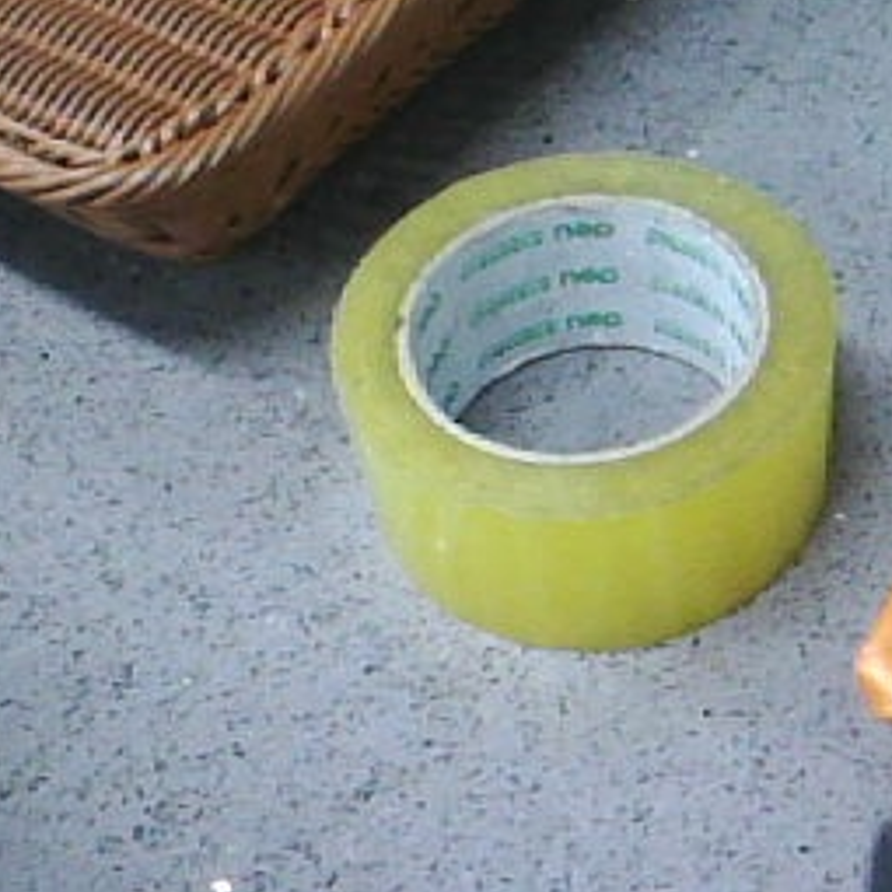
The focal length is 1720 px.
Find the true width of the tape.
0.103 m
